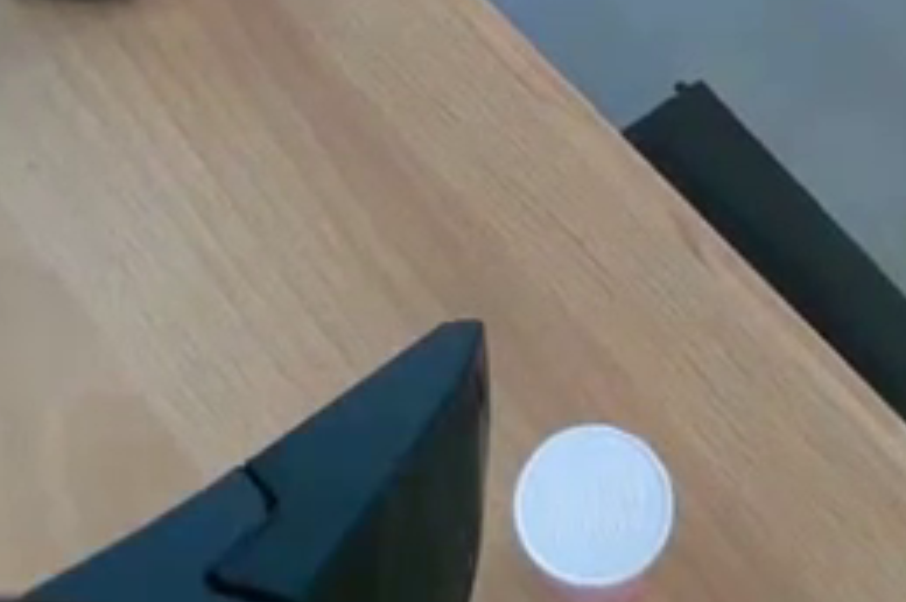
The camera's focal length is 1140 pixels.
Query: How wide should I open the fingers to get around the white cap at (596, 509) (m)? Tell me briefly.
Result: A grasp on the white cap at (596, 509) requires a jaw opening of about 0.027 meters.
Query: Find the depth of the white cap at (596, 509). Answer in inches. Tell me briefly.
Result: In this image, the depth of the white cap at (596, 509) is roughly 7.3 inches.
